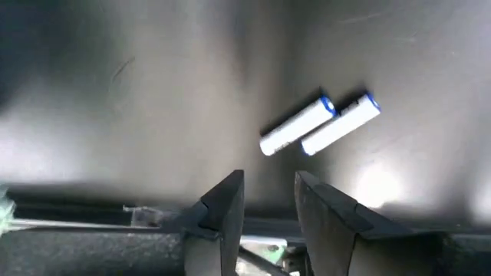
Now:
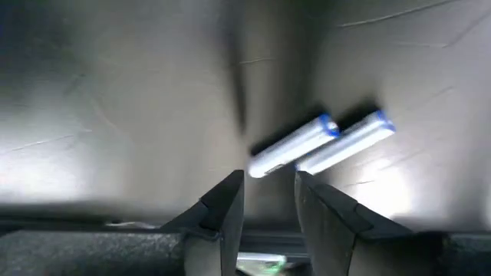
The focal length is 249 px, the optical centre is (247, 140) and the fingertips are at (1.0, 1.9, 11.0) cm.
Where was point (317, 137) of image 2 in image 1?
[318, 116]
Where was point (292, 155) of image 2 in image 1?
[297, 133]
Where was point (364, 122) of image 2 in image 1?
[356, 103]
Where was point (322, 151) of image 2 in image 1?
[322, 130]
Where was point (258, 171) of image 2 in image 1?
[268, 149]
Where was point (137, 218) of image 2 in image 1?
[151, 202]
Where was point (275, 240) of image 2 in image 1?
[278, 225]
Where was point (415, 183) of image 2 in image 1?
[403, 167]
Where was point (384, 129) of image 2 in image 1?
[373, 108]
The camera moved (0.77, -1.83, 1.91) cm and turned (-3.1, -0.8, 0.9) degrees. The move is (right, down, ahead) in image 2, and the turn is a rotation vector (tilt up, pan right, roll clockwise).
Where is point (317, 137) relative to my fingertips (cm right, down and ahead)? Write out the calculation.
In image 1: (318, 116)
Lens distortion: small
Without the rotation = (318, 116) rotated by (3.1, 0.8, -0.9) degrees = (322, 101)
Disparity in y = 101 - 137 = -36 px
Pixels from centre = 101 - 140 = -39 px
Depth = (focal length × move down - pixels from centre × move ahead) / disparity = (249 × (-1.83) - (-39) × 1.91) / (-36) = (-455.67 - (-74.49)) / (-36) = -381.18 / (-36) = 10.6 cm
Right of the camera = (x - centre x) × depth / focal length = (317 - 247) × 10.6 / 249 = 3.0 cm
Down from the camera = (y - centre y) × depth / focal length = (137 - 140) × 10.6 / 249 = -0.1 cm
From the fingertips = (right, down, depth) - fingertips = (3.0, -0.1, 10.6) - (1.0, 1.9, 11.0) = (2.0, -2.0, -0.4) cm
If I closed now, would that point be between the fingertips? no
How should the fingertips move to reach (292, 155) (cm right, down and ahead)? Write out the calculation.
In image 1: (297, 133)
Lens distortion: small
Without the rotation = (297, 133) rotated by (3.1, 0.8, -0.9) degrees = (301, 119)
Disparity in y = 119 - 155 = -36 px
Pixels from centre = 119 - 140 = -21 px
Depth = (focal length × move down - pixels from centre × move ahead) / disparity = (249 × (-1.83) - (-21) × 1.91) / (-36) = (-455.67 - (-40.11)) / (-36) = -415.56 / (-36) = 11.5 cm
Right of the camera = (x - centre x) × depth / focal length = (292 - 247) × 11.5 / 249 = 2.1 cm
Down from the camera = (y - centre y) × depth / focal length = (155 - 140) × 11.5 / 249 = 0.7 cm
From the fingertips = (right, down, depth) - fingertips = (2.1, 0.7, 11.5) - (1.0, 1.9, 11.0) = (1.1, -1.2, 0.5) cm
If I closed now, would that point be between the fingertips? maybe
